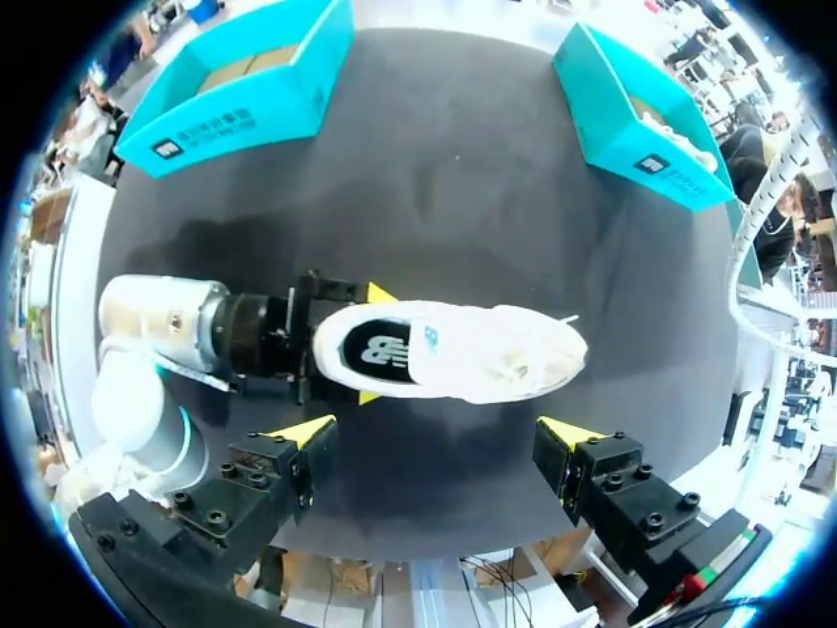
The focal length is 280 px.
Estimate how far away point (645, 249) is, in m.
0.36
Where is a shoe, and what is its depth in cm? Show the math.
Position in the image: (413, 349)
Opposite edges: (446, 396), (452, 305)
Span in pixels = sqrt((452 - 446)^2 + (396 - 305)^2) = 91 px
Real span: about 8.2 cm
Distance from the camera = focal length * real span / span in pixels = 280 * 8.2 / 91 = 25.2 cm
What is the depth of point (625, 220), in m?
0.36
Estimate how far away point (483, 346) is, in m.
0.24
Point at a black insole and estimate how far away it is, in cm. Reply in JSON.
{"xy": [375, 347], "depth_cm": 27.0}
